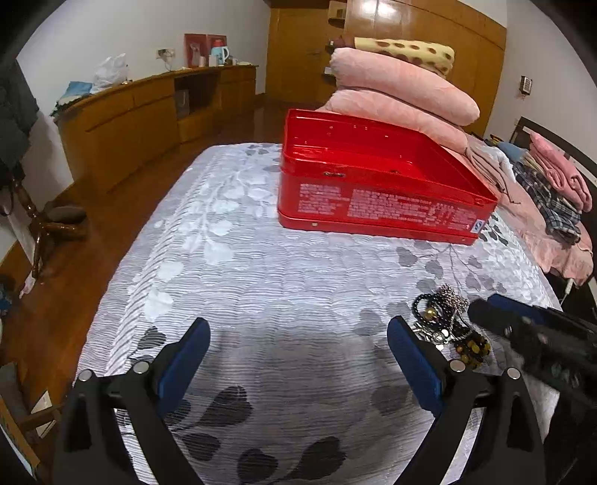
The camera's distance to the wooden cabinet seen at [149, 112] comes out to 1050 millimetres.
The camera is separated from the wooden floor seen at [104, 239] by 815 millimetres.
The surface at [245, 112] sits 2213 millimetres from the camera.
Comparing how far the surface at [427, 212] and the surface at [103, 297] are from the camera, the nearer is the surface at [103, 297].
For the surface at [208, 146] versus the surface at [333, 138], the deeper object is the surface at [208, 146].
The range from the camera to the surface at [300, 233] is 208 millimetres.
